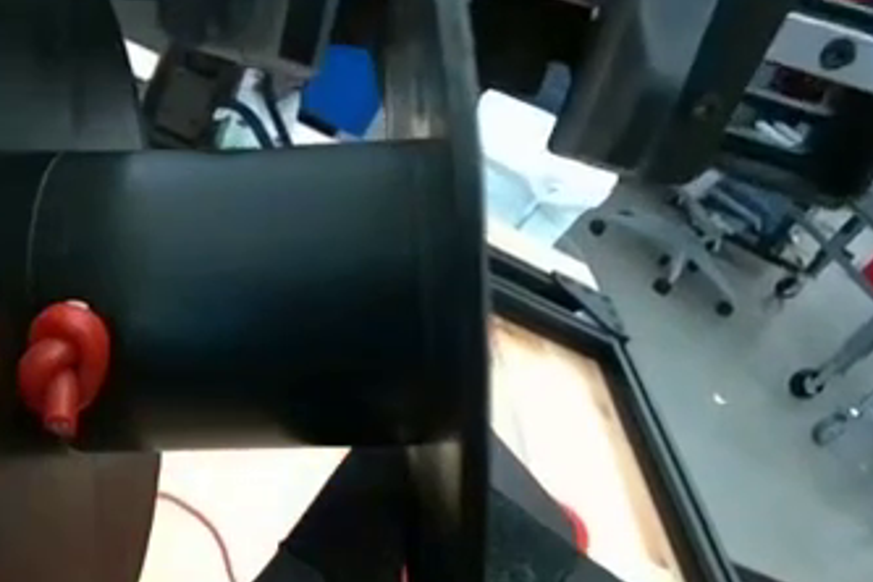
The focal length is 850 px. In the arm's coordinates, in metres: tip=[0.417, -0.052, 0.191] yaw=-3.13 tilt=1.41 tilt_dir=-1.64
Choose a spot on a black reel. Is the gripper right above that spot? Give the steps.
Black reel: at (176, 302)
Spot straight below the gripper: below the picture
Gap right in the picture ≈ -0.036 m
Gap up in the picture ≈ -0.008 m, after correcting for the viewing angle (in raw pixels, the point is above the landing spot)
Picture right, in the arm's axes = (cos(yaw), sin(yaw)) = (cos(-3.13), sin(-3.13)) = (-1.000, -0.012)
Picture up, in the arm's axes = (-sin(yaw), cos(yaw)) = (0.012, -1.000)
Move = gap right · picture right + gap up · picture up = -0.036 · (-1.000, -0.012) + (-0.008) · (0.012, -1.000) = (0.036, 0.008) m
Goal = tip + move = (0.417, -0.052) + (0.036, 0.008) = (0.453, -0.044) m
Distance to move = √(0.036² + 0.008²) = 0.037 m
Lined up (within 0.02 m)? 0.037 ≥ 0.02, so no
